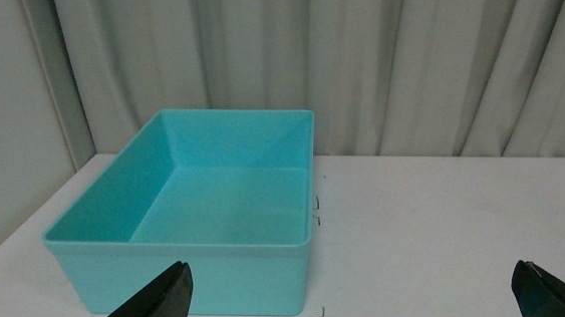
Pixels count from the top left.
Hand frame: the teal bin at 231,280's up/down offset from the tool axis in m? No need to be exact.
Down 0.19 meters.

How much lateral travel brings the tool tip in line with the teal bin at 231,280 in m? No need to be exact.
Left 0.08 meters.

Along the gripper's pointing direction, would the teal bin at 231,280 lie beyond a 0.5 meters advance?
No.

